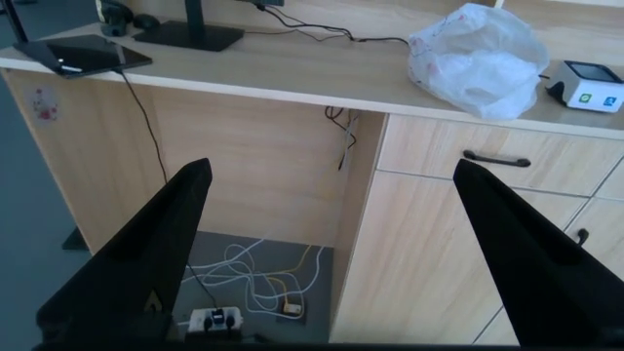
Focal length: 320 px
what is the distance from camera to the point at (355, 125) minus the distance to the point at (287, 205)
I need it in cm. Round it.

-26

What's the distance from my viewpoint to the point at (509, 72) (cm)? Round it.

54

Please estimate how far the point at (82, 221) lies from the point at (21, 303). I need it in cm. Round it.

64

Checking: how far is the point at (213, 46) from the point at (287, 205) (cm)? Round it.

77

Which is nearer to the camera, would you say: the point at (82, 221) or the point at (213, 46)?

point at (213, 46)

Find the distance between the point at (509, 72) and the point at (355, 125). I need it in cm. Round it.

62

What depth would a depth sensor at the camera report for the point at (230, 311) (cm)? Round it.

118

